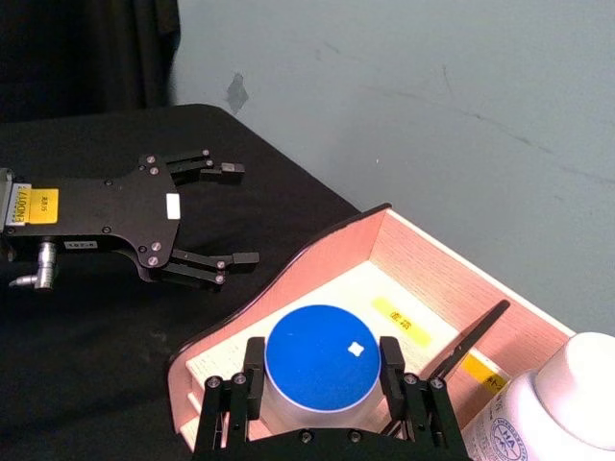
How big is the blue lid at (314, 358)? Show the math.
Real size ≈ 4.5 cm
Opposite edges: (265, 358), (379, 358)
Apparent size = 379 - 265 = 114 px
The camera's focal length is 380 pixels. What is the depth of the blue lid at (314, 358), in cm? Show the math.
Distance from the camera = focal length * real size / apparent size = 380 * 4.5 / 114 = 15.0 cm
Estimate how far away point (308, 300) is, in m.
0.281
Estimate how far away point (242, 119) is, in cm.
71.4
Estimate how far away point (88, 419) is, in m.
0.268
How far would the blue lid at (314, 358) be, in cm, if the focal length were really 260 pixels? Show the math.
Distance from the camera = focal length * real size / apparent size = 260 * 4.5 / 114 = 10.3 cm
